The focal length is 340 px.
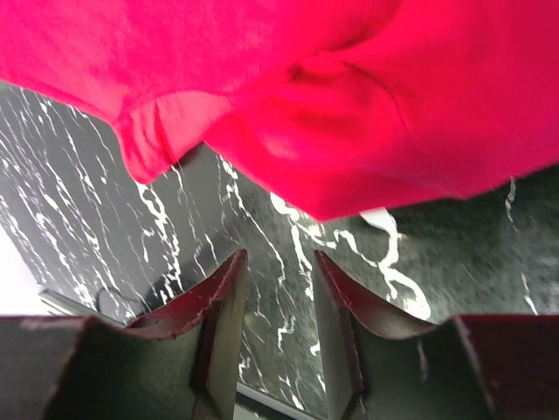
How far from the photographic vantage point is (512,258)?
0.397 ft

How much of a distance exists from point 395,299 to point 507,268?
5.2cm

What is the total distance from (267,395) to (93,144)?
0.249 meters

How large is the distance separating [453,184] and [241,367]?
0.247 meters

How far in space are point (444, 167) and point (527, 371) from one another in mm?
89

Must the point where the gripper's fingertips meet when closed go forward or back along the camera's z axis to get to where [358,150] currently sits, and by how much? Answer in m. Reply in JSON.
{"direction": "back", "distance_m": 0.022}

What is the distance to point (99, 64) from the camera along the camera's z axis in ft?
0.666

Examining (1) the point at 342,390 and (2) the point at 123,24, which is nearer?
(1) the point at 342,390

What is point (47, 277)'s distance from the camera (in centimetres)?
58.5

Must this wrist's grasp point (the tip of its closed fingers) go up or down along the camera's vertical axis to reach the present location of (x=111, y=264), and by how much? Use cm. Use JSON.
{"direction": "down", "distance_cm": 3.6}

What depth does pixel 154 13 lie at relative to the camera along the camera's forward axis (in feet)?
0.518

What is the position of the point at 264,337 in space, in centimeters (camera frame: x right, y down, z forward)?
(-1.4, 8.9, 24.7)

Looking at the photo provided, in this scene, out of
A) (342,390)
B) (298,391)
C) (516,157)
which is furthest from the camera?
(298,391)

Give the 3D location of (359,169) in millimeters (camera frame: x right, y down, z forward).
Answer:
(29, -17, 131)

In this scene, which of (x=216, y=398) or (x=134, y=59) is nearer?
(x=216, y=398)

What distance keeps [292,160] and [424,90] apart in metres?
0.059

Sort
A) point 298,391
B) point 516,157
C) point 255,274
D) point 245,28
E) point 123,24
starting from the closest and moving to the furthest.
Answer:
point 516,157
point 245,28
point 123,24
point 255,274
point 298,391

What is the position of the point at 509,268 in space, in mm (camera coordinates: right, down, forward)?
(82, 20, 123)

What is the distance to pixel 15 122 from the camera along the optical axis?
34.3 cm

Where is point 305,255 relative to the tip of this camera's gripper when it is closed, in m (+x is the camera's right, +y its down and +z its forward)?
(0.014, 0.003, 0.034)

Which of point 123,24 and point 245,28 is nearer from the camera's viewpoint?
point 245,28

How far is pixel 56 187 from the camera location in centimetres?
36.0

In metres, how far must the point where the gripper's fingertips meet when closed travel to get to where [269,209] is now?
0.041

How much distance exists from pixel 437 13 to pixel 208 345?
4.11 inches

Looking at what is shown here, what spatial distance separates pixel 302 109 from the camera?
5.25 inches

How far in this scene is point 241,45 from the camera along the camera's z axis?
0.122 metres

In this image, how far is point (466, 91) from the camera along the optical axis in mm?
98
